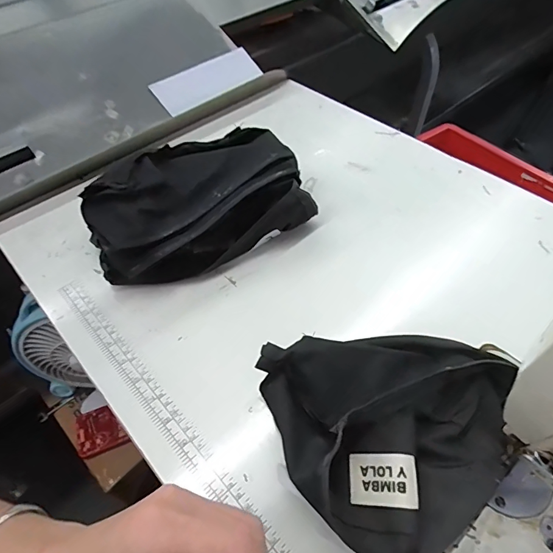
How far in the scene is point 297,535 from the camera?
292 mm

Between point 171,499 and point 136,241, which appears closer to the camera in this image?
point 171,499

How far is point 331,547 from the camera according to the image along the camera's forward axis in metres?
0.287

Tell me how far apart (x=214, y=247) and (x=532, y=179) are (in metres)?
0.936

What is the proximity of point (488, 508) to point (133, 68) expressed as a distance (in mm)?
1097

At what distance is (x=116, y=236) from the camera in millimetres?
402

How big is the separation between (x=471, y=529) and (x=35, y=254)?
1.660 feet

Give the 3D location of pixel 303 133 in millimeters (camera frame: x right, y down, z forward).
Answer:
(41, -217, 629)

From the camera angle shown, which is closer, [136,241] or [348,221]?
[136,241]

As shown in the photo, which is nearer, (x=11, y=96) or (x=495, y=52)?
(x=11, y=96)

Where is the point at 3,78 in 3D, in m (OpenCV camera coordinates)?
(-0.484, -0.350, 0.715)

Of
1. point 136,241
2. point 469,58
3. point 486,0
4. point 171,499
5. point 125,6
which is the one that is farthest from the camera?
point 469,58

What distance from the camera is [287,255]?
469mm

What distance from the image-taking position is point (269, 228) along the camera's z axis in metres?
0.448

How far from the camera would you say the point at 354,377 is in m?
0.336

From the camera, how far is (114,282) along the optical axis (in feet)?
1.414

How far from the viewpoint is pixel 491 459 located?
1.059 ft

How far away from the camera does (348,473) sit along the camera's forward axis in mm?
305

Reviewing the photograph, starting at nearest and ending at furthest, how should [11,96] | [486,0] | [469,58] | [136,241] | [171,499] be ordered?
[171,499] < [136,241] < [11,96] < [486,0] < [469,58]

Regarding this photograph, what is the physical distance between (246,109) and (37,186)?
343mm

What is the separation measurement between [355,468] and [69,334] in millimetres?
298

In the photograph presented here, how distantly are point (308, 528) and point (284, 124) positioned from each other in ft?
1.797

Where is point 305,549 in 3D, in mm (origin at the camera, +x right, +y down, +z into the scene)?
(20, 191, 287)
